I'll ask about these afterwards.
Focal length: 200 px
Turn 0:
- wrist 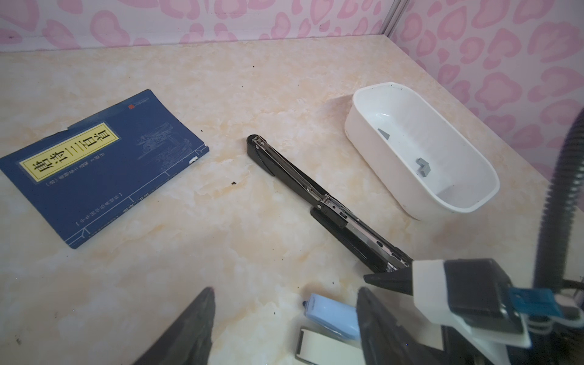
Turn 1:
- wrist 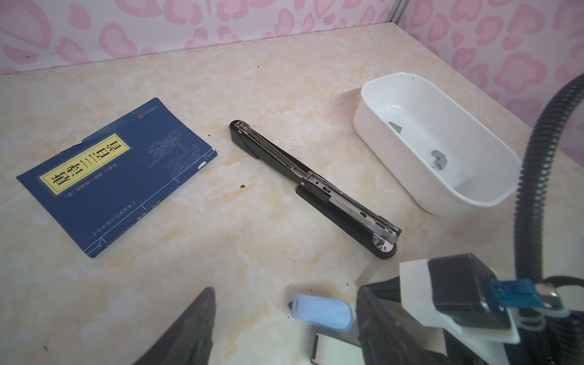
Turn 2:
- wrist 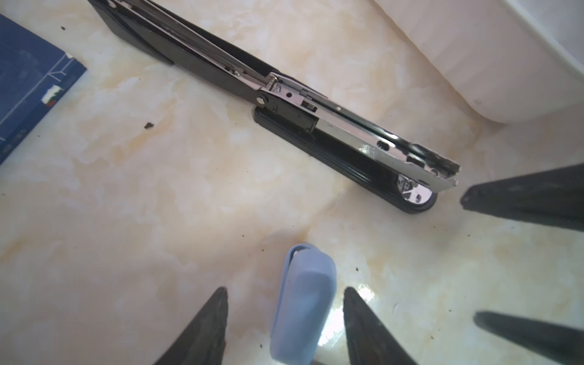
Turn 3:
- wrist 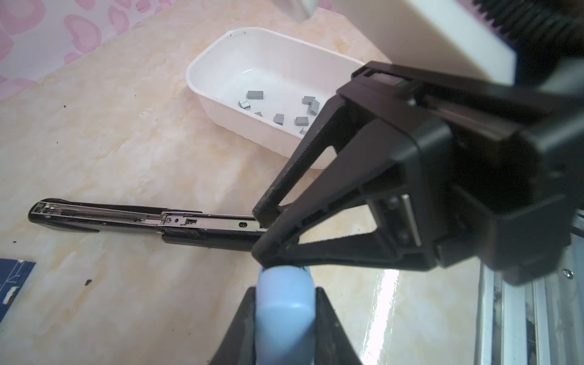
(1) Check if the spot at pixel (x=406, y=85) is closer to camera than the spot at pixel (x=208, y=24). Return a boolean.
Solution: True
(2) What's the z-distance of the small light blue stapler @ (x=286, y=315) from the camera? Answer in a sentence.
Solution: Relative to the camera, the small light blue stapler @ (x=286, y=315) sits at a depth of 7.2 cm.
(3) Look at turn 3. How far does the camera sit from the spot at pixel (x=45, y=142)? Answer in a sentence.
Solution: The camera's distance to the spot at pixel (x=45, y=142) comes out to 29.4 cm.
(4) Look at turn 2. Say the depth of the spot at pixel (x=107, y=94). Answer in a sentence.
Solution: The distance between the lens and the spot at pixel (x=107, y=94) is 15.4 cm.
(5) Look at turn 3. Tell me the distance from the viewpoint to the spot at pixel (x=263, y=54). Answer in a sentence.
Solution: The range from the camera to the spot at pixel (x=263, y=54) is 34.8 cm.
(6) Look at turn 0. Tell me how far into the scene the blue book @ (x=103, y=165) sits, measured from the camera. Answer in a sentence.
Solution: From the lens, the blue book @ (x=103, y=165) is about 25.7 cm away.
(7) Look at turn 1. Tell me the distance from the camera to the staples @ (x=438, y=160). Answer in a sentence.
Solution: Along the camera's viewing axis, the staples @ (x=438, y=160) are 36.1 cm out.
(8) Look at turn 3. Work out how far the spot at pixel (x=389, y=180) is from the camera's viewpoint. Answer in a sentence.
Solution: The spot at pixel (x=389, y=180) sits 6.7 cm from the camera.
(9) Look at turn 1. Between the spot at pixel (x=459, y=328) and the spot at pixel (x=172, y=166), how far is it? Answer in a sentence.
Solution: From the spot at pixel (x=172, y=166) to the spot at pixel (x=459, y=328) it is 32.3 cm.
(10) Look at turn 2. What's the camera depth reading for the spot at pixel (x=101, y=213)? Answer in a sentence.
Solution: The spot at pixel (x=101, y=213) lies at roughly 13.7 cm from the camera.
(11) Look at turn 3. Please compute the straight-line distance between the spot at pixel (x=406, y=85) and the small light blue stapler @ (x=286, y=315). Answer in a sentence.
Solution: The actual distance between the spot at pixel (x=406, y=85) and the small light blue stapler @ (x=286, y=315) is close to 9.2 cm.
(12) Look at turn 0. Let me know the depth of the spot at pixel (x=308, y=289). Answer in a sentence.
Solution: The photo places the spot at pixel (x=308, y=289) at a depth of 24.6 cm.
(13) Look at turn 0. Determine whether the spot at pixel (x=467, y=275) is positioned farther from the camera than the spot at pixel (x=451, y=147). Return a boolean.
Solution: False
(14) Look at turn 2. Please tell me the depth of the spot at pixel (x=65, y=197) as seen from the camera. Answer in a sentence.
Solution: Judging by eye, the spot at pixel (x=65, y=197) is 13.7 cm from the camera.
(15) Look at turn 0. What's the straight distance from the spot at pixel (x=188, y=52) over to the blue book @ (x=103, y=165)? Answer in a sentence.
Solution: The spot at pixel (x=188, y=52) and the blue book @ (x=103, y=165) are 28.8 cm apart.
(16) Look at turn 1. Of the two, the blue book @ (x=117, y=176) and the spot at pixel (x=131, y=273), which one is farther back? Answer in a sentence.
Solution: Measured from the camera, the farther of the blue book @ (x=117, y=176) and the spot at pixel (x=131, y=273) is the blue book @ (x=117, y=176).
